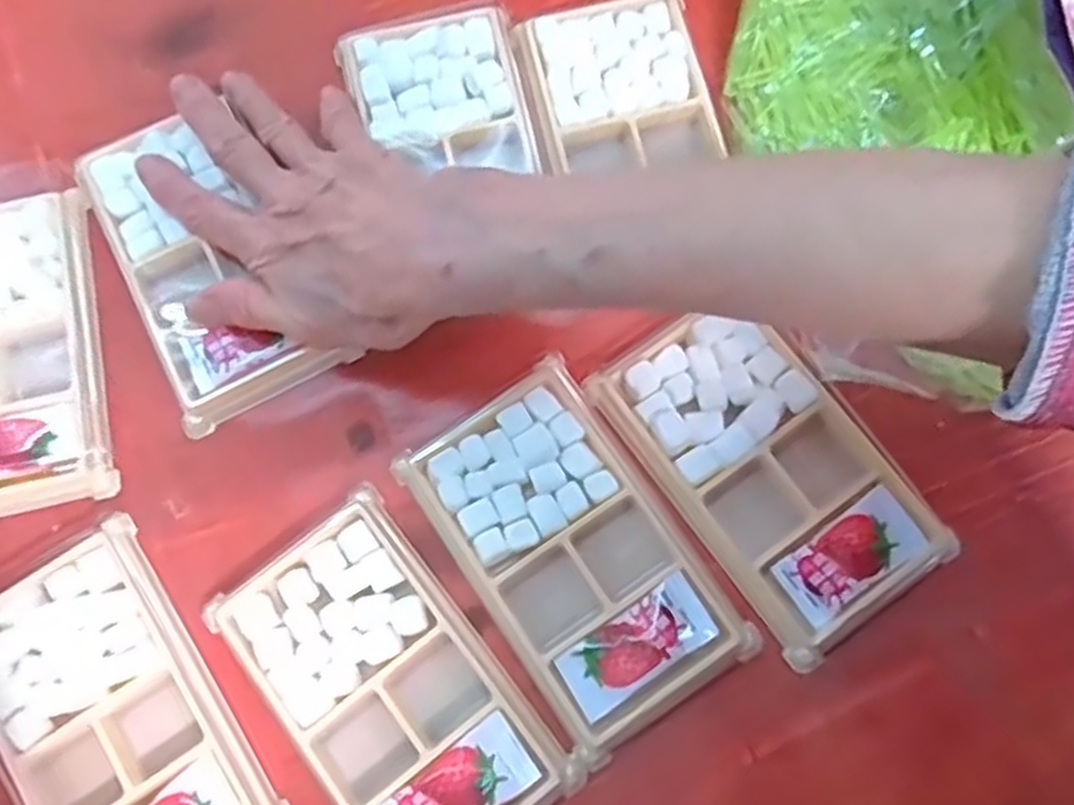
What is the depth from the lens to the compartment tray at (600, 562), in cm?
32.0
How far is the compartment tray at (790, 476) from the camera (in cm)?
32.5
